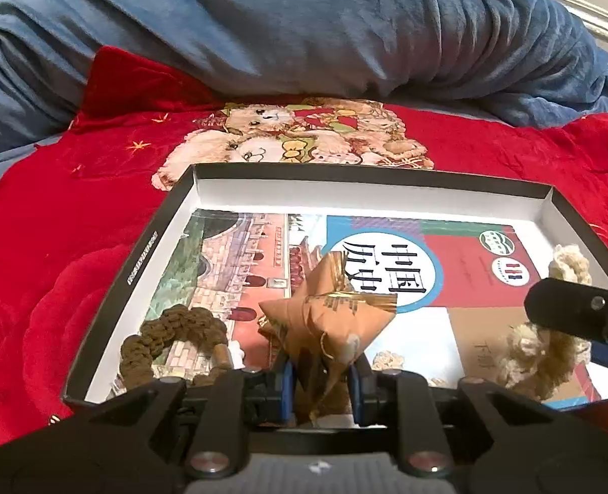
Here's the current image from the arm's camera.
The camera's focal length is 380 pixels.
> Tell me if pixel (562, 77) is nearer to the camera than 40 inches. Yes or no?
Yes
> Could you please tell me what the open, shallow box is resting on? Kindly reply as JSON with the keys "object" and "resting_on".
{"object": "open shallow box", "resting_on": "red fabric"}
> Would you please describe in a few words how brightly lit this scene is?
Brightly lit, with some shadows
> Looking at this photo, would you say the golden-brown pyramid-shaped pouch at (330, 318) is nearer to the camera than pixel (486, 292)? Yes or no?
Yes
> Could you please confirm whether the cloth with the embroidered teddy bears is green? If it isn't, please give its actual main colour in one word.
Red
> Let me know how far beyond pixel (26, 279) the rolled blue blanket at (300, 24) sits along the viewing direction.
Approximately 9.1 inches
